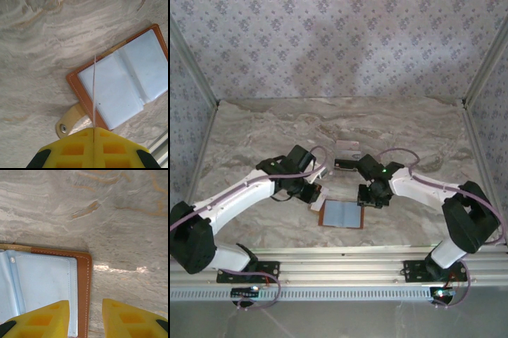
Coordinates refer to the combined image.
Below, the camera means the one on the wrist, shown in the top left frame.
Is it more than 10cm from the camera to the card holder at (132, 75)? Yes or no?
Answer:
Yes
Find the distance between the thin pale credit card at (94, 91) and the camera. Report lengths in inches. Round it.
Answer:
7in
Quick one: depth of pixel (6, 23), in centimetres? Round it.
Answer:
17cm
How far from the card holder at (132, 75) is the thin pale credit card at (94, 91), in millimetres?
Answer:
61mm
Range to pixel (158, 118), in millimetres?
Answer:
223mm
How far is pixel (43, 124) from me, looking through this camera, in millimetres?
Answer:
187mm
